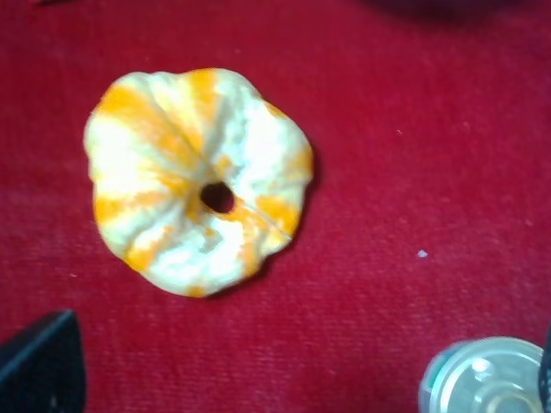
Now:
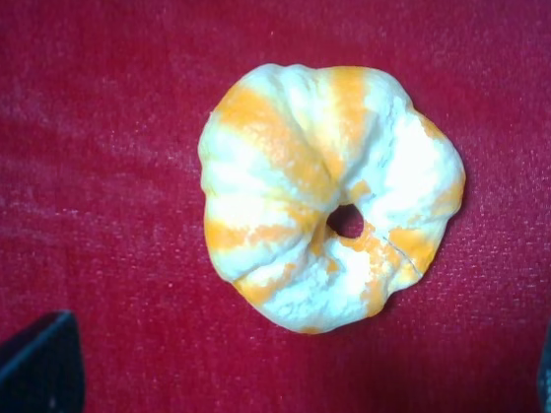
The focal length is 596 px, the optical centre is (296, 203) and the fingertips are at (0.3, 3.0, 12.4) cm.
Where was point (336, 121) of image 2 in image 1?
[192, 104]
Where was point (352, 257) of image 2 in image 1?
[227, 227]
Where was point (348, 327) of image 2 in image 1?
[233, 293]
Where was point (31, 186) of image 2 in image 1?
out of view
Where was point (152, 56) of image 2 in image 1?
[49, 87]
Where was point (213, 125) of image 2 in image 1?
[93, 118]
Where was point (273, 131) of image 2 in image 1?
[139, 113]
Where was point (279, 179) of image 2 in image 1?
[148, 151]
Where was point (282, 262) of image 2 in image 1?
[161, 225]
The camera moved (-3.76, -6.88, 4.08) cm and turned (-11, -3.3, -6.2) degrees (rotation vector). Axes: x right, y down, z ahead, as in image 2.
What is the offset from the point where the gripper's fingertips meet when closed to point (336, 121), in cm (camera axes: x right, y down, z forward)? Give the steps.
In image 1: (192, 104)
Lens distortion: small
With the camera's turn undone = (192, 104) rotated by (11, 3.3, 6.2) degrees = (241, -27)
Parallax in y = -27 - 121 = -148 px
Pixels from centre = -27 - 203 = -230 px
Depth = (focal length * move down - pixels from centre * move ahead) / parallax = (596 * (-6.88) - (-230) * 4.08) / (-148) = (-4100.48 - (-938.4)) / (-148) = -3162.08 / (-148) = 21.4 cm
Right of the camera = (x - centre x) * depth / focal length = (336 - 296) * 21.4 / 596 = 1.4 cm
Down from the camera = (y - centre y) * depth / focal length = (121 - 203) * 21.4 / 596 = -2.9 cm
Offset = (right, down, depth) - fingertips = (1.4, -2.9, 21.4) - (0.3, 3.0, 12.4) = (1.1, -5.9, 9.0) cm
If I closed now, would that point be between the fingertips? no
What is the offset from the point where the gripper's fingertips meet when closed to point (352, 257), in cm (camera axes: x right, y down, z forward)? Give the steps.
In image 1: (227, 227)
Lens distortion: small
With the camera's turn undone = (227, 227) rotated by (11, 3.3, 6.2) degrees = (265, 106)
Parallax in y = 106 - 257 = -151 px
Pixels from centre = 106 - 203 = -97 px
Depth = (focal length * move down - pixels from centre * move ahead) / parallax = (596 * (-6.88) - (-97) * 4.08) / (-151) = (-4100.48 - (-395.76)) / (-151) = -3704.72 / (-151) = 24.5 cm
Right of the camera = (x - centre x) * depth / focal length = (352 - 296) * 24.5 / 596 = 2.3 cm
Down from the camera = (y - centre y) * depth / focal length = (257 - 203) * 24.5 / 596 = 2.2 cm
Offset = (right, down, depth) - fingertips = (2.3, 2.2, 24.5) - (0.3, 3.0, 12.4) = (2.0, -0.8, 12.1) cm
If I closed now, would that point be between the fingertips? no
